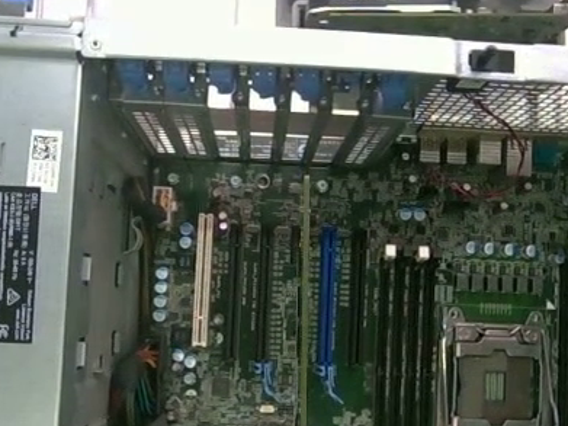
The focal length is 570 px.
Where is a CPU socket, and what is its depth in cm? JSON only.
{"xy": [496, 404], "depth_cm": 37.9}
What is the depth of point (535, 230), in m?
0.390
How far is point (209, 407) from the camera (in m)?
0.375
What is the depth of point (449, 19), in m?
0.335
